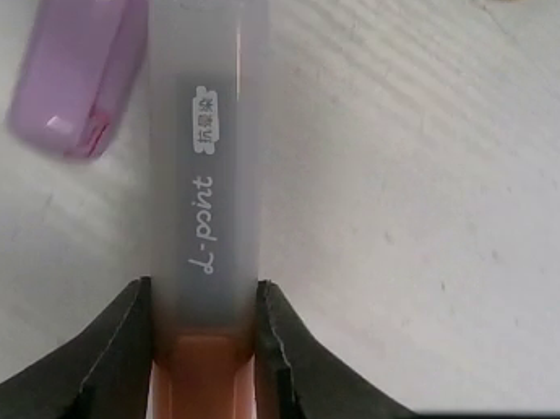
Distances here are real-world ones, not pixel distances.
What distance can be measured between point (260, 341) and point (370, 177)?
0.067m

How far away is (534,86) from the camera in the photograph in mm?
161

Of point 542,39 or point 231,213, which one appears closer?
point 231,213

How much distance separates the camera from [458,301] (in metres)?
0.176

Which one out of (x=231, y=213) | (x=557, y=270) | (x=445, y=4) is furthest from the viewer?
(x=557, y=270)

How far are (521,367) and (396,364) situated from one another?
36mm

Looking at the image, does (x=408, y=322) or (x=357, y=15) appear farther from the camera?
(x=408, y=322)

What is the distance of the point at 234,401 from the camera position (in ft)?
0.448

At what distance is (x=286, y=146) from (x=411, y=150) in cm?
3.1

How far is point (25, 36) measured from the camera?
146 millimetres

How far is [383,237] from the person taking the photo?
16.9cm

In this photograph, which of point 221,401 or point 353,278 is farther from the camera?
point 353,278

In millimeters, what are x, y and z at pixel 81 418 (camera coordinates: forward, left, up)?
(71, 23, -24)

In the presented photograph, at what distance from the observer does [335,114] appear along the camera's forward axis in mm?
158

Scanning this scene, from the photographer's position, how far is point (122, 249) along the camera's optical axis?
0.536 feet

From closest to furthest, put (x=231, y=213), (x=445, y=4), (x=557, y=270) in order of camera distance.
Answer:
(x=231, y=213) → (x=445, y=4) → (x=557, y=270)

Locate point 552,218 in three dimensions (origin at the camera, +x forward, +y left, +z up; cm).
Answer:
(17.2, -7.1, -0.2)

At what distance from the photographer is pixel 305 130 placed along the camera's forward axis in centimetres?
15.9

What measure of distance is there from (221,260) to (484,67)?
0.080 metres

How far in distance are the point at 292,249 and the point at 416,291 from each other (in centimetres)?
3.6

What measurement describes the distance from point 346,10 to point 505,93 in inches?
1.76

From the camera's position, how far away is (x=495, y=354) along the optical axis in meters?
0.182

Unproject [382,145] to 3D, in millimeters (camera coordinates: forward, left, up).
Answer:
(162, -25, 16)
